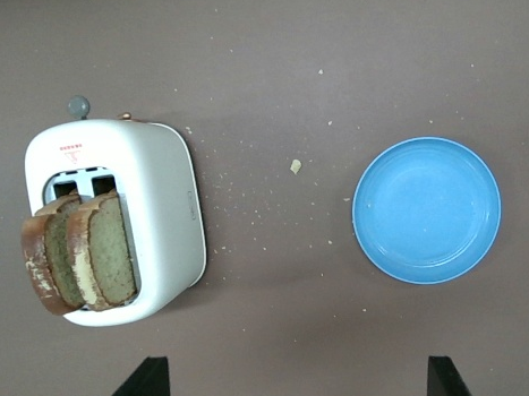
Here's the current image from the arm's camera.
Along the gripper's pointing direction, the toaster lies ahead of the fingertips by twenty-nine centimetres.
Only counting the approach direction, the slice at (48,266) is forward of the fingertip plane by twenty-two centimetres.
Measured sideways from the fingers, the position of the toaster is twenty-three centimetres to the left.
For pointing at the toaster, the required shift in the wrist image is up.
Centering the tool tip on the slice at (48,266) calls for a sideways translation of twenty-four centimetres to the left.
